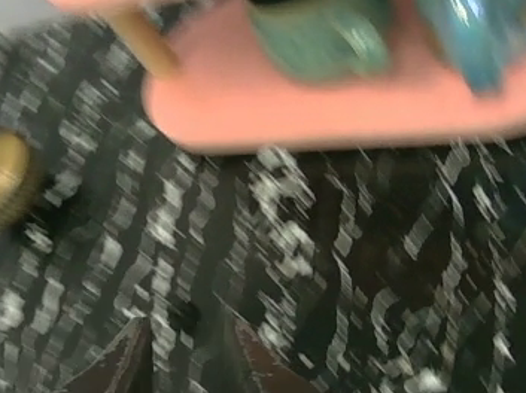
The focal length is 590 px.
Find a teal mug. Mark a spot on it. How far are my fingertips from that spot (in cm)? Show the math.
Where the fingertips would meet: at (183, 332), depth ≈ 14.9 cm
Teal mug: at (322, 20), depth ≈ 39.4 cm
Forward = object depth - fingertip depth = 39.4 - 14.9 = 24.5 cm
Right of the fingertips ≈ 9.1 cm
Down from the fingertips ≈ -18.0 cm
Straight-line distance = √(forward² + right² + down²) = √(24.5² + 9.1² + (-18.0)²) = 31.7 cm
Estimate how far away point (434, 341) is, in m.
0.368
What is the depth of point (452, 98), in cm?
40.3
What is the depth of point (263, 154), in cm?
50.9
